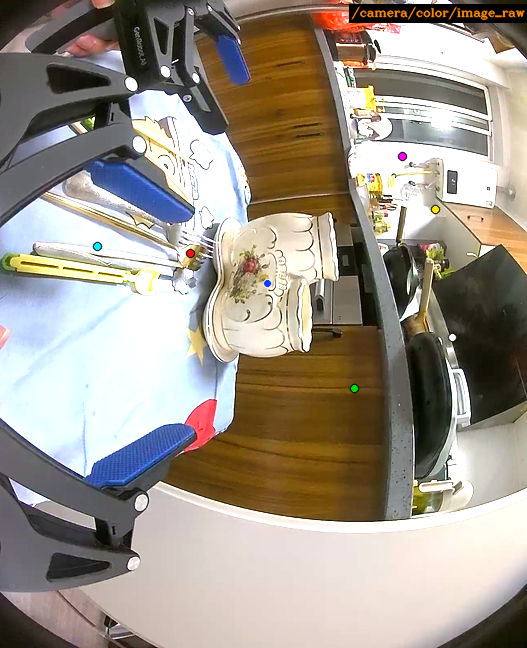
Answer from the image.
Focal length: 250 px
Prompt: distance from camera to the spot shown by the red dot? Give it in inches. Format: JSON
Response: {"result_in": 9.3}

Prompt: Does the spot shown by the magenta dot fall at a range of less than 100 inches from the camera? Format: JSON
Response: {"result": true}

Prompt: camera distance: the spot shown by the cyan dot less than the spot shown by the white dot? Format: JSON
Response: {"result": true}

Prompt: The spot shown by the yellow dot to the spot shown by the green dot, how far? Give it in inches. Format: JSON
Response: {"result_in": 73.0}

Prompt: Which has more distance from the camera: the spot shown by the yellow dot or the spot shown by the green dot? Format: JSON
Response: {"result": "spot shown by the yellow dot"}

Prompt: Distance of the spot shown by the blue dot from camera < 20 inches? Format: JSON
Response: {"result": true}

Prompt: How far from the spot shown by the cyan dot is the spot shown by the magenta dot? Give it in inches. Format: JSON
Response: {"result_in": 81.4}

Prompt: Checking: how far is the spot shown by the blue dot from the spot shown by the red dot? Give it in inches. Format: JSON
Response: {"result_in": 3.3}

